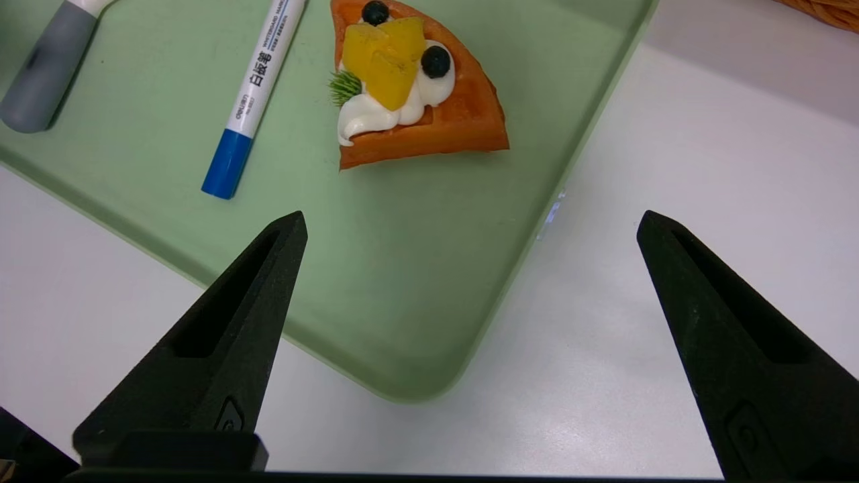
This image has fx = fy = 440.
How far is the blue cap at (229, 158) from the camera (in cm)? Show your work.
Actual size ≈ 3.7 cm
Edge pixels: (215, 195), (239, 133)
Size in pixels = √((239 - 215)² + (195 - 133)²) = 66 px
Depth = focal length · actual size / size in pixels = 440 · 3.7 / 66 = 24.7 cm
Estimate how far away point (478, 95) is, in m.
0.200
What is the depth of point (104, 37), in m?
0.276
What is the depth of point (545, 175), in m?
0.228
